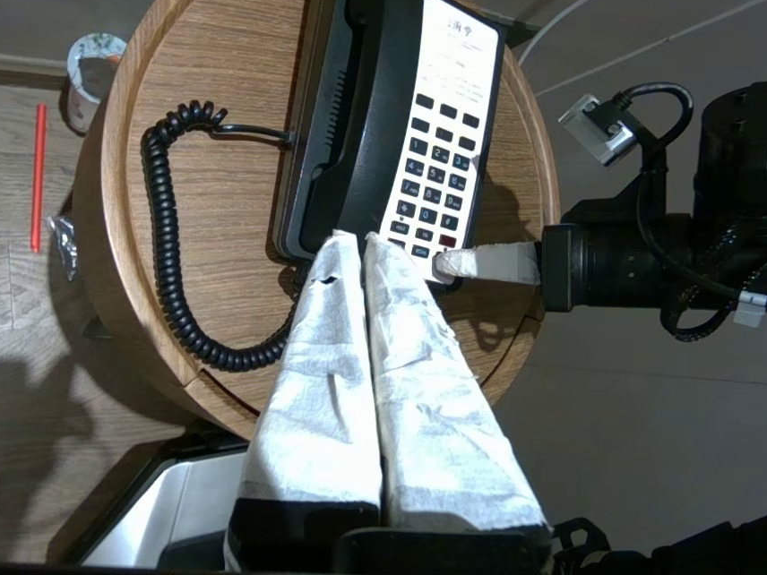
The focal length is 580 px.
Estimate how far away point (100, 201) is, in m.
0.36
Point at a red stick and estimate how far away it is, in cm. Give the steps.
Pixel: (38, 142)
Endpoints: (34, 252), (42, 103)
Apparent size = sqrt((42 - 34)^2 + (252 - 103)^2) = 149 px
Real size ≈ 23.6 cm
Distance = focal length * real size / apparent size = 580 * 23.6 / 149 = 91.9 cm
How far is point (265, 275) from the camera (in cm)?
41.3
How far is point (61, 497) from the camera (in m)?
0.90
